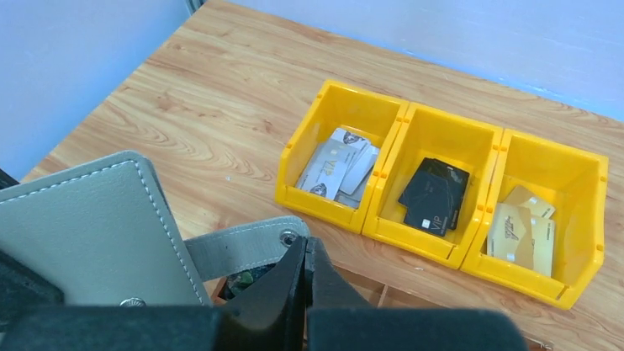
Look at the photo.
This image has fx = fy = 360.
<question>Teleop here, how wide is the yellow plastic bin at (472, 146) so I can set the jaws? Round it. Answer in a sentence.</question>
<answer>For the yellow plastic bin at (472, 146), the width is 12 cm.</answer>
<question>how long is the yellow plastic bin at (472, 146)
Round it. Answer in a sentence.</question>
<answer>From one end to the other, the yellow plastic bin at (472, 146) is roughly 18 cm.</answer>
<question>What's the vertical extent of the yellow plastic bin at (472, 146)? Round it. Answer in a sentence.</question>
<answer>The yellow plastic bin at (472, 146) stands 8 cm high.</answer>
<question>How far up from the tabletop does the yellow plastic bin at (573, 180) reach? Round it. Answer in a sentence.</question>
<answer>As it sits, the yellow plastic bin at (573, 180) is 8 cm tall.</answer>
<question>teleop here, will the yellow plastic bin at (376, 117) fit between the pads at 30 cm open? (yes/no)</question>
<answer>yes</answer>
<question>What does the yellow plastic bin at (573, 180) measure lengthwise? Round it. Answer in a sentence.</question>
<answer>The actual length of the yellow plastic bin at (573, 180) is close to 18 cm.</answer>
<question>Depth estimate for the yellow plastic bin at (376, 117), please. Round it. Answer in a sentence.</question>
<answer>The yellow plastic bin at (376, 117) sits 51 cm from the camera.</answer>
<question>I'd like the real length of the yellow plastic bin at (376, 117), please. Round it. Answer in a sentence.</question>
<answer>At its longest, the yellow plastic bin at (376, 117) measures roughly 18 cm.</answer>
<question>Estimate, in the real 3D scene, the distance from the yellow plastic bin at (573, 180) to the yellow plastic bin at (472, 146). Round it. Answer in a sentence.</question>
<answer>From the yellow plastic bin at (573, 180) to the yellow plastic bin at (472, 146) it is 13 cm.</answer>
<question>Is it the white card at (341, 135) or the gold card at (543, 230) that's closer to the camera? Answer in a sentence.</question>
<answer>Of the white card at (341, 135) and the gold card at (543, 230), the lower depth value goes to the gold card.</answer>
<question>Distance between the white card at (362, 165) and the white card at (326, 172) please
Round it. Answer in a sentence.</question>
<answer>A string stretched from the white card at (362, 165) to the white card at (326, 172) would measure 5 cm.</answer>
